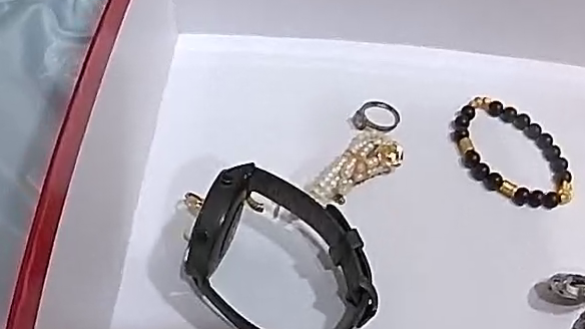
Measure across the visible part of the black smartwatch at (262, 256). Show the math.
Real size ≈ 7.9 cm
Endpoints: (195, 221), (373, 315)
Size in pixels = √((373 - 195)² + (315 - 221)²) = 201 px
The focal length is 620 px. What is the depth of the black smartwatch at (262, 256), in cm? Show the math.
Distance = focal length × real size / size in pixels = 620 × 7.9 / 201 = 24.4 cm
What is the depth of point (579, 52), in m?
0.313
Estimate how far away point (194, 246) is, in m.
0.230
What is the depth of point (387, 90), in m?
0.317
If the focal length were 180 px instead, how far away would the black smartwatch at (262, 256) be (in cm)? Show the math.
Distance = focal length × real size / size in pixels = 180 × 7.9 / 201 = 7.1 cm
